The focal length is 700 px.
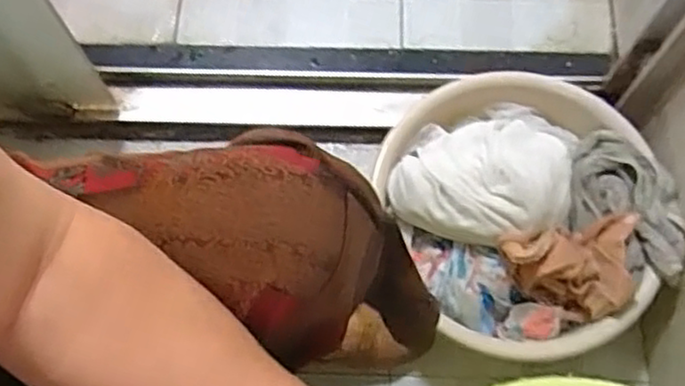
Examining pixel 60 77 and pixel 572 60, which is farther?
pixel 572 60

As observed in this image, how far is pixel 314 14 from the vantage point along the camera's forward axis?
3.127 feet

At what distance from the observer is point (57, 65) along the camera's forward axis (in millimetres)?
778

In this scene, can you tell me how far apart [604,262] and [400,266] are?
1.120ft

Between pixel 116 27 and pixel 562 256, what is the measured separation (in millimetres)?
654

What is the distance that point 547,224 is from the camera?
0.698 m

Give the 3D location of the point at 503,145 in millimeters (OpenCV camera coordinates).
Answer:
(171, -51, 744)

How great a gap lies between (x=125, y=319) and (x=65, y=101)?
23.59 inches

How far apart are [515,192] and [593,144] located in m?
0.155

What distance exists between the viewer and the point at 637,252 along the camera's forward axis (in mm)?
728

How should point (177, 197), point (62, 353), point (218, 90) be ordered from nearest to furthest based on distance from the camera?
point (62, 353) < point (177, 197) < point (218, 90)

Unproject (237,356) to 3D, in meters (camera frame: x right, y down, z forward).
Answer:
(-0.051, 0.080, 0.340)

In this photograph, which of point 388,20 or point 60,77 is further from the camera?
point 388,20

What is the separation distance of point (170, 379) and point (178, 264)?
0.200 feet

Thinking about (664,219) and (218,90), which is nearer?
(664,219)

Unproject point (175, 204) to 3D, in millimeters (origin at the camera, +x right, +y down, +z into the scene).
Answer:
(-87, 6, 365)

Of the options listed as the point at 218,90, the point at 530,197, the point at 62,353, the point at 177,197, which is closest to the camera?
the point at 62,353

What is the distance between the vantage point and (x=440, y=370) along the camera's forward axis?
831 millimetres

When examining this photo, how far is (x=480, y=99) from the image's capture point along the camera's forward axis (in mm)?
826

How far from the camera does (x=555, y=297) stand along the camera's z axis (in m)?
0.732

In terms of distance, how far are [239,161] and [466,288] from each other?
1.344 ft

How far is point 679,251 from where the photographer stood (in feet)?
2.336

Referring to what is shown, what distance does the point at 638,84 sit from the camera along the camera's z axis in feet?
2.549
